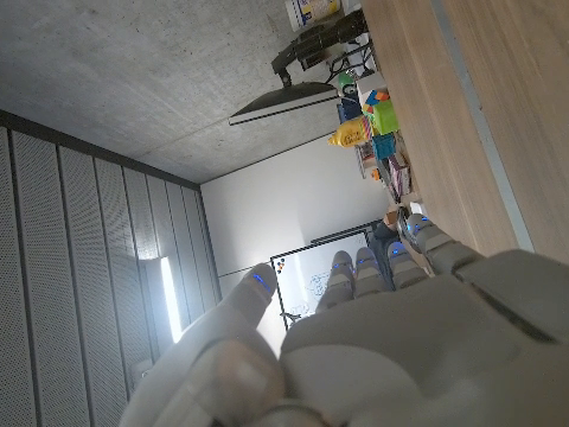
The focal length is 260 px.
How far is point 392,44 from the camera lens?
0.404 m

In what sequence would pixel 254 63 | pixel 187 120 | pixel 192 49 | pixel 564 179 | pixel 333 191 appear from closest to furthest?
pixel 564 179 → pixel 192 49 → pixel 254 63 → pixel 187 120 → pixel 333 191

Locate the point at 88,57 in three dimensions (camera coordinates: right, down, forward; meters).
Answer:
(-0.811, -0.592, 1.168)

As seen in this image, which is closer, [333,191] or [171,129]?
[171,129]

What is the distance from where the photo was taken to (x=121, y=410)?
1.363 m

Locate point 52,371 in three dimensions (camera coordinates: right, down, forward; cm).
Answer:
(-100.7, 63.8, 117.2)

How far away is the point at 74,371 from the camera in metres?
1.244

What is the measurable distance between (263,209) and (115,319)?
1309mm

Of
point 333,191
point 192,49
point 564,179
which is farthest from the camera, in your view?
point 333,191

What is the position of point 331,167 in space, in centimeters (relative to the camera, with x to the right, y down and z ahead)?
(41.1, -35.7, 227.1)

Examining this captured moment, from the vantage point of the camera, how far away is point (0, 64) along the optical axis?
1.121 metres

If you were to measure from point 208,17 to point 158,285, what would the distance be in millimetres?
1417

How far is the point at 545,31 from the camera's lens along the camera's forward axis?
0.462ft

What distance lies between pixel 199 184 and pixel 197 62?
56.27 inches

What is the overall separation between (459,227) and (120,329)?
5.685 feet

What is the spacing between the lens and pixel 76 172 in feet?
5.121

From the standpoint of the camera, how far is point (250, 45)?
1.293 metres

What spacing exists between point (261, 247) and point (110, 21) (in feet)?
5.422

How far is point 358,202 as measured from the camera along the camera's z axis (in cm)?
215.7

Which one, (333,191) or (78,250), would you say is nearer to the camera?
(78,250)

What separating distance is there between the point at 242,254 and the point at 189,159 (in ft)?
2.809

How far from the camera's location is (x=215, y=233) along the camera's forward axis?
2496mm

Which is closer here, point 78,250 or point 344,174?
point 78,250
